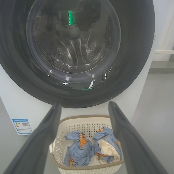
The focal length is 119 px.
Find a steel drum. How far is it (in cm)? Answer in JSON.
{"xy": [68, 53], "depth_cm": 44.6}
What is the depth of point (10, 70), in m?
0.377
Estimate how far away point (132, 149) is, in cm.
6.5
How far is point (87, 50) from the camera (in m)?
0.448
